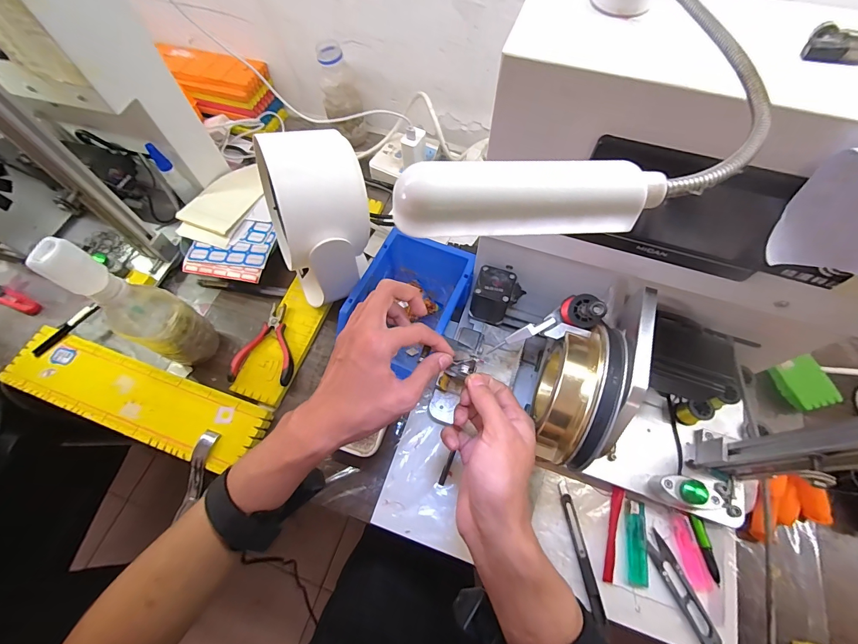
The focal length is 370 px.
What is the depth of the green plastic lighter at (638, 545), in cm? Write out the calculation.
Edges: (634, 501), (638, 588)
Physical size across the view ≈ 9.2 cm
Apparent size = sqrt((638 - 634)^2 + (588 - 501)^2) = 87 px
Distance from the camera = focal length * physical size / apparent size = 370 * 9.2 / 87 = 39.1 cm
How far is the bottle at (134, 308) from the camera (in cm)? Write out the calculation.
Edges: (28, 255), (217, 350)
Physical size across the view ≈ 24.0 cm
Apparent size = sqrt((217 - 28)^2 + (350 - 255)^2) = 212 px
Distance from the camera = focal length * physical size / apparent size = 370 * 24.0 / 212 = 41.9 cm
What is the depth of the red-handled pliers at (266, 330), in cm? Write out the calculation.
Edges: (282, 302), (282, 386)
Physical size across the view ≈ 11.3 cm
Apparent size = 386 - 302 = 84 px
Distance from the camera = focal length * physical size / apparent size = 370 * 11.3 / 84 = 49.8 cm
